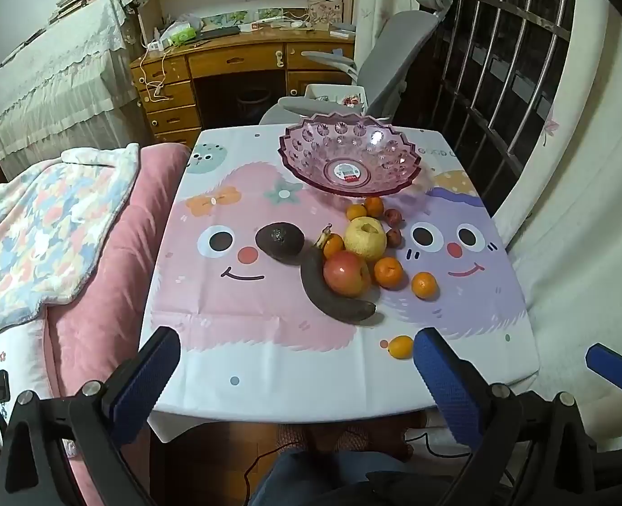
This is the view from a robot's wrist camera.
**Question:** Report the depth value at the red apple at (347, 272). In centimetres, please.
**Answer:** About 37.3 cm.

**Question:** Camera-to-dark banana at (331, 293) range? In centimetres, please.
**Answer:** 38.3 cm from the camera.

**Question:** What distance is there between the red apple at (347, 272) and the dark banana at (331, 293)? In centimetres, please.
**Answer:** It comes to 3.7 cm.

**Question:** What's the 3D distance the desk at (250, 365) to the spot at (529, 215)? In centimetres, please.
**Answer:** Looks like 57.5 cm.

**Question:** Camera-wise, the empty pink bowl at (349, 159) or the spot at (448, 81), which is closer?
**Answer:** Should be the empty pink bowl at (349, 159).

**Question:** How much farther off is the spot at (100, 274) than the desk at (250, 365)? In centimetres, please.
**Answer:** 20.3 cm farther.

